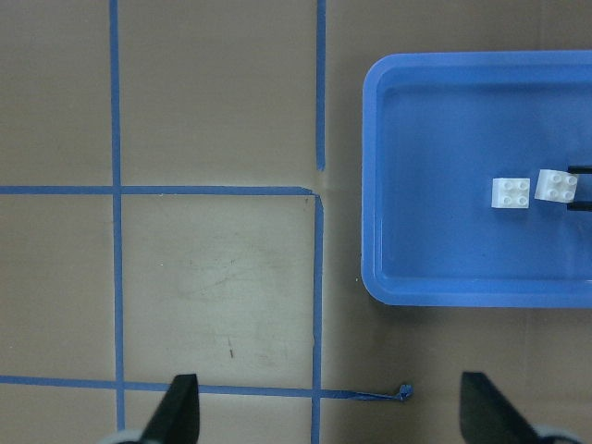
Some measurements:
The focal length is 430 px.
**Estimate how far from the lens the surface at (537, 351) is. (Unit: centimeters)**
48.7

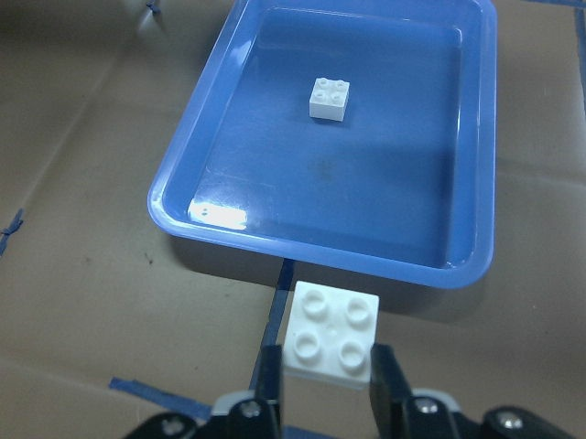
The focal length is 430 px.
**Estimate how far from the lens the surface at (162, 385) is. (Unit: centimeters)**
29.8

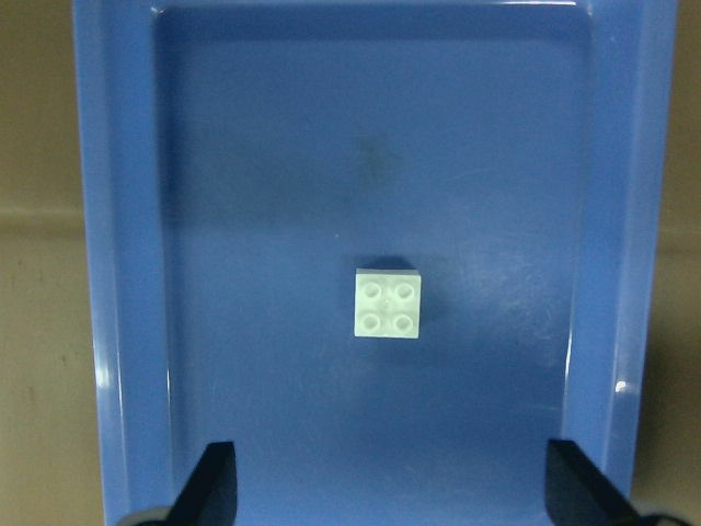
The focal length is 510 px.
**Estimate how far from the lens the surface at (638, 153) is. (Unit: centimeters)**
23.0

